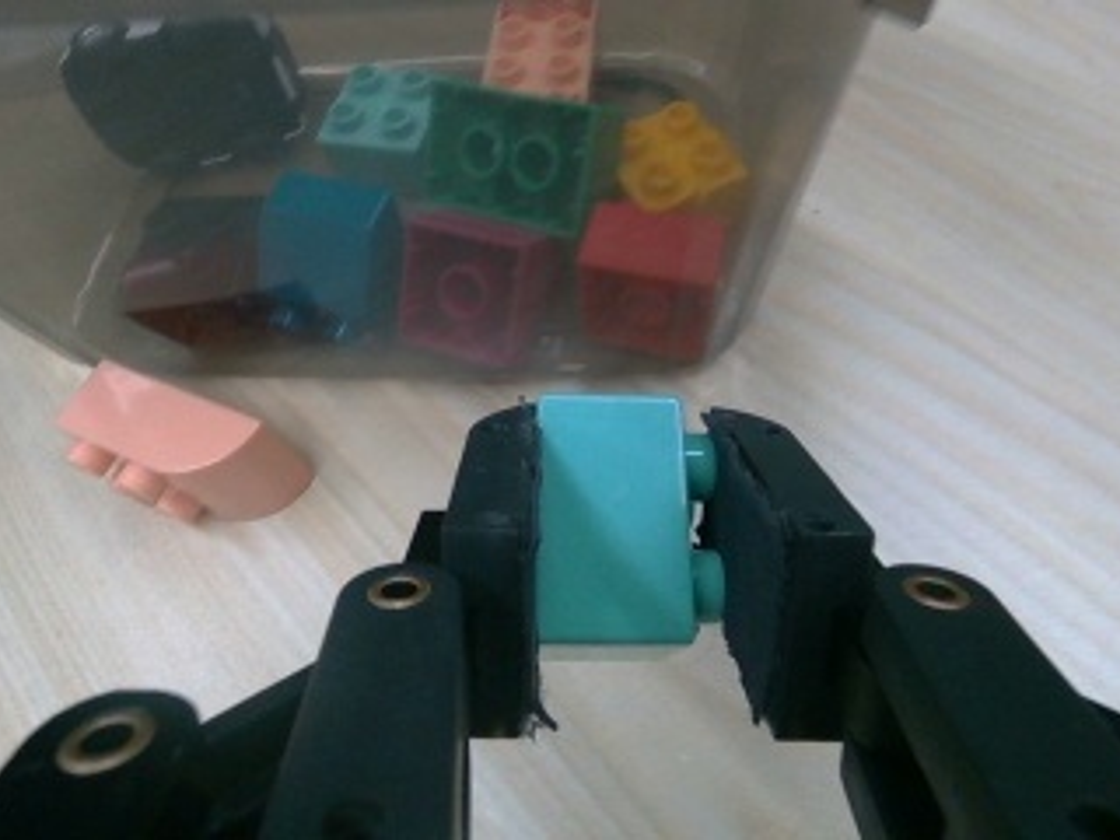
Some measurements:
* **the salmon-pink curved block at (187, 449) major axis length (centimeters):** 5.5
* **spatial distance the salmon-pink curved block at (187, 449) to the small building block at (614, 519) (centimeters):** 11.5
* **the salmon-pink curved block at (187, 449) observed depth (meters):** 0.167
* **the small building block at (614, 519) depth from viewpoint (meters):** 0.094
